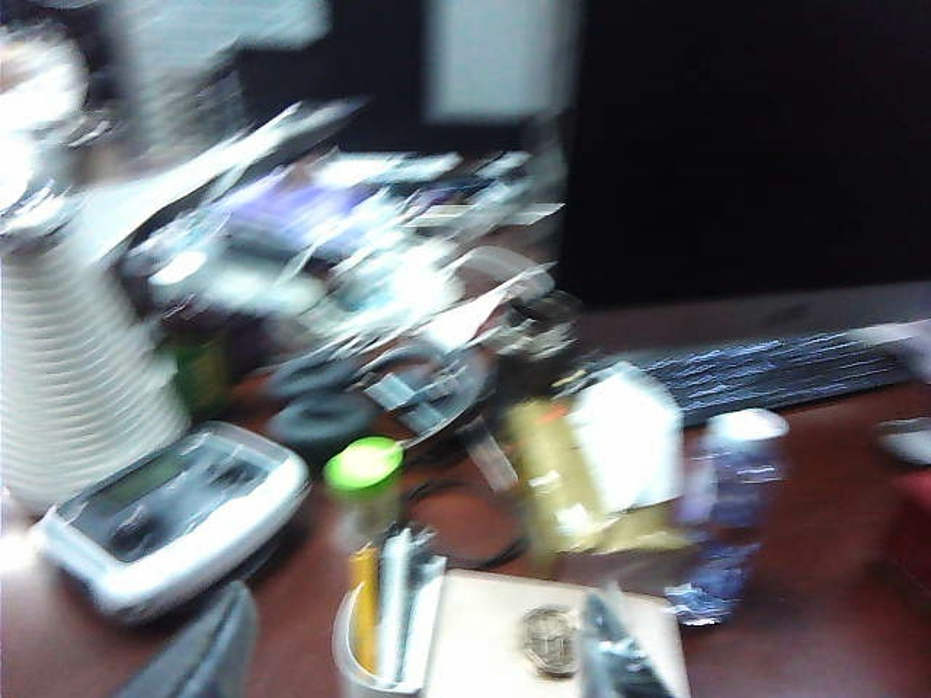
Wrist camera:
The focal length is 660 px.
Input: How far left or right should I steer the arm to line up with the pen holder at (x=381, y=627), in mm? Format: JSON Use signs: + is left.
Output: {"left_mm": 50}
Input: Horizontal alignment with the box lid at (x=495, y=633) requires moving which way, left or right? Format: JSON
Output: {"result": "right"}
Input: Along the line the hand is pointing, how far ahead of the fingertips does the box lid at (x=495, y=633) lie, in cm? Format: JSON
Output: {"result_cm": 19.5}
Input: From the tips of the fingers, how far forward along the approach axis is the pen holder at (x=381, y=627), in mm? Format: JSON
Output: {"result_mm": 188}
